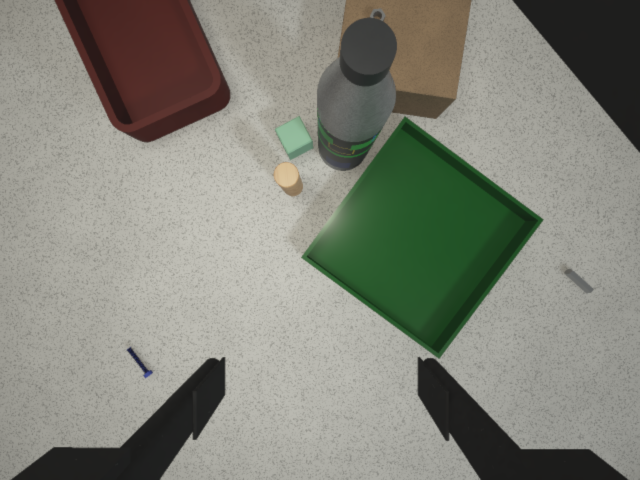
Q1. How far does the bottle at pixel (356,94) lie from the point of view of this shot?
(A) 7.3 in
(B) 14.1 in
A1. (A)

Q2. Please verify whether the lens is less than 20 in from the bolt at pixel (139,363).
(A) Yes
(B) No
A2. (A)

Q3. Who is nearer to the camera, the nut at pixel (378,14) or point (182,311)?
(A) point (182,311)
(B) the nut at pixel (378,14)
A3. (B)

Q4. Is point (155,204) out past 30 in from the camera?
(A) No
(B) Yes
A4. (A)

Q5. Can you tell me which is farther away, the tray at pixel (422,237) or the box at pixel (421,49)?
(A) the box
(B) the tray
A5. (B)

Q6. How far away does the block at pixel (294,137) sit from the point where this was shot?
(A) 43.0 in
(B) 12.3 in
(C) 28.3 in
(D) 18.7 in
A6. (B)

